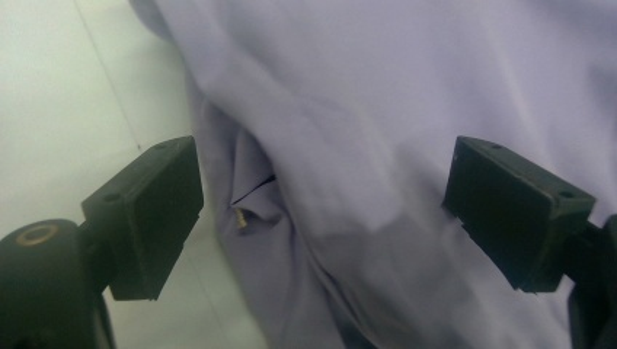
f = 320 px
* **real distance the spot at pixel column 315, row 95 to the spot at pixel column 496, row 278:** 81 millimeters
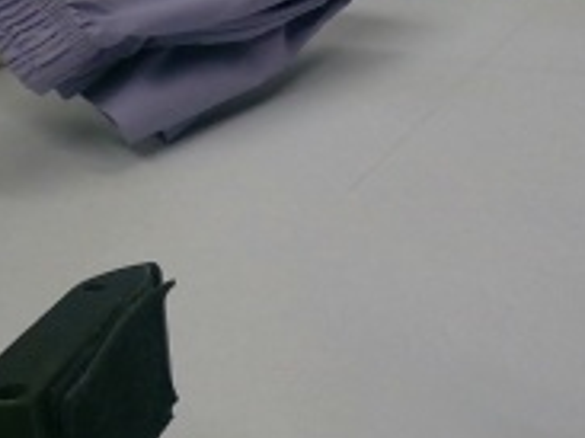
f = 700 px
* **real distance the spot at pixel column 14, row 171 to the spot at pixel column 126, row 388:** 305 millimeters
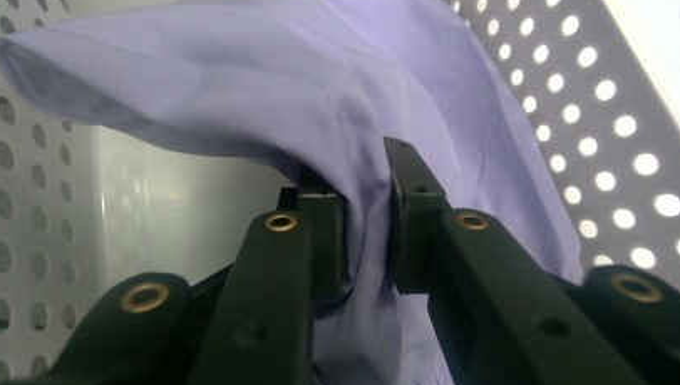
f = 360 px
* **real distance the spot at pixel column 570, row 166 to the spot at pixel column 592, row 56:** 43 millimeters
